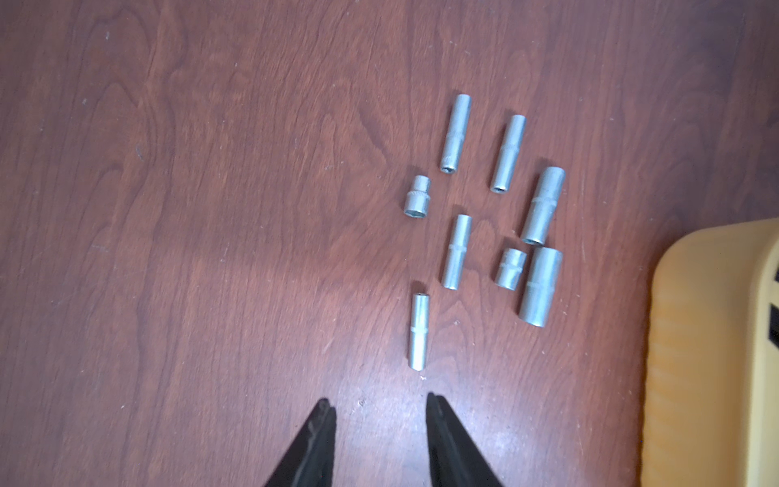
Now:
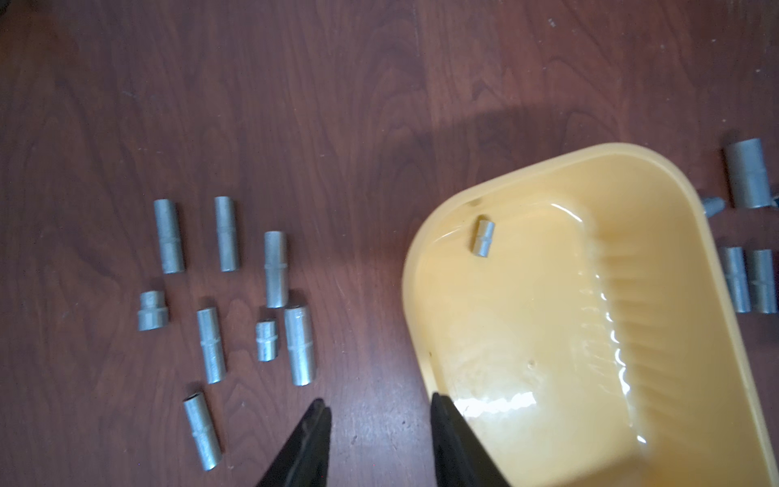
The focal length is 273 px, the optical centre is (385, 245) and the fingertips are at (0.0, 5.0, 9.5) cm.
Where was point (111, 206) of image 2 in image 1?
[406, 84]
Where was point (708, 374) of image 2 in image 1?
out of view
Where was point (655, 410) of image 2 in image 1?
out of view
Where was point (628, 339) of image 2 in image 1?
out of view
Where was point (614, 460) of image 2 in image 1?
out of view
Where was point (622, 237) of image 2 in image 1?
out of view
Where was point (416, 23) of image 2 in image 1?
[740, 31]
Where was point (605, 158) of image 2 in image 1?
out of view
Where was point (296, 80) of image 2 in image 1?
[613, 38]
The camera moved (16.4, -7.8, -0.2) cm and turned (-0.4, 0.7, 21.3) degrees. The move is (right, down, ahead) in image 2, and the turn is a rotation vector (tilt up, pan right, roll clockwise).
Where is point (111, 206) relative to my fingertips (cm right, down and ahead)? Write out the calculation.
Match in image 1: (406, 84)
Lens distortion: small
With the camera's turn undone = (406, 84) rotated by (0.4, -0.7, -21.3) degrees = (342, 85)
Parallax in x = 342 - 111 = 231 px
Pixels from centre = 342 - 385 = -43 px
Depth = (focal length · move right - pixels from centre · move ahead) / parallax = (273 · 16.4 - (-43) · (-0.2)) / 231 = (4477.2 - 8.6) / 231 = 4468.6 / 231 = 19.3 cm
Right of the camera ≈ -19.4 cm
Down from the camera ≈ -2.6 cm
Offset = (right, down, depth) - fingertips = (-19.4, -2.6, 19.3) - (0.0, 5.0, 9.5) = (-19.4, -7.6, 9.8) cm
Would closing now pinch that exact spot? no
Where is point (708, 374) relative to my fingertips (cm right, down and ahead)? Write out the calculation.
Match in image 1: out of view, so can't triangulate
Estimated depth ≈ 16.5 cm
Right of the camera ≈ 19.6 cm
Down from the camera ≈ 7.3 cm
Offset = (right, down, depth) - fingertips = (19.6, 7.3, 16.5) - (0.0, 5.0, 9.5) = (19.6, 2.3, 7.0) cm
Would closing now pinch that exact spot? no
